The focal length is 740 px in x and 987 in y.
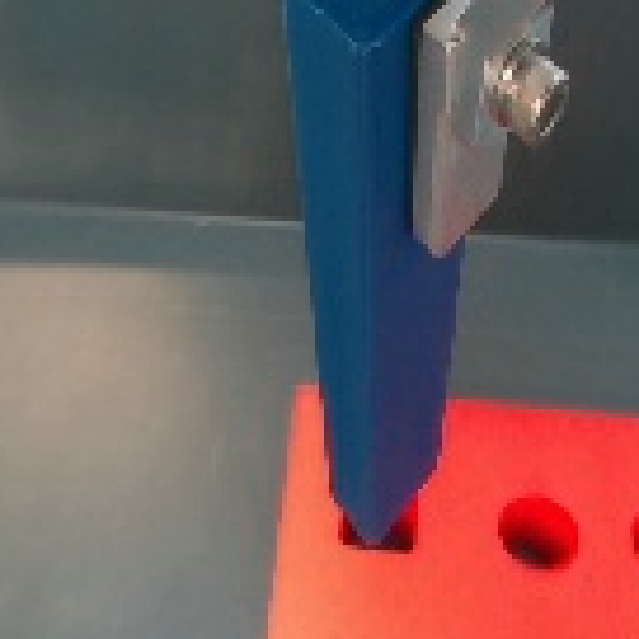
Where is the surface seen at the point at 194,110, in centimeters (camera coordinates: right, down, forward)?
(-7.3, -9.3, 43.9)

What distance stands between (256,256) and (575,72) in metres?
0.210

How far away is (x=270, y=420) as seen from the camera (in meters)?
0.425

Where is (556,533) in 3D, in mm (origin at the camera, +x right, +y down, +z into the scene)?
(118, 79, 357)

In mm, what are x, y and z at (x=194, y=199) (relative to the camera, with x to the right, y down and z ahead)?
(-80, -58, 478)

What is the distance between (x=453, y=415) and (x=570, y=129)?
0.501 feet

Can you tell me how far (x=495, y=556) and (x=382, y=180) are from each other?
23.9 centimetres

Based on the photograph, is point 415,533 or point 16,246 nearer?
point 415,533

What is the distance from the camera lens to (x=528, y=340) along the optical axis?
0.437 metres

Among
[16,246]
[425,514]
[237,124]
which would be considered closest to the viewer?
[425,514]

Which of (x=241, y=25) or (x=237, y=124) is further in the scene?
(x=237, y=124)

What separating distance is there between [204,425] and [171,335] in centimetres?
5.1

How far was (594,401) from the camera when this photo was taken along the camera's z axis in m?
0.419

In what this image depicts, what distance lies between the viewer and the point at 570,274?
454 mm

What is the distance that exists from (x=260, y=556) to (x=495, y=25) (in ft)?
1.044

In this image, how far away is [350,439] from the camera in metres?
0.200

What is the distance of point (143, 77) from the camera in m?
0.429

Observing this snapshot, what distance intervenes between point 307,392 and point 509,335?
5.41 inches

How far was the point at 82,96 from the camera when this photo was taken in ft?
1.445

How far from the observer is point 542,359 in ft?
1.416

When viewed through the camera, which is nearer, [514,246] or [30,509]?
[30,509]

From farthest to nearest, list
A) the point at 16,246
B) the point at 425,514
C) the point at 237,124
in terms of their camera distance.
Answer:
1. the point at 16,246
2. the point at 237,124
3. the point at 425,514

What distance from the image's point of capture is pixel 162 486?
16.29 inches
